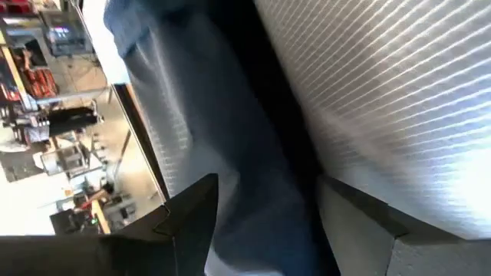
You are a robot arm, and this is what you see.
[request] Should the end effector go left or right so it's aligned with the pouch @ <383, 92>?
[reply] right
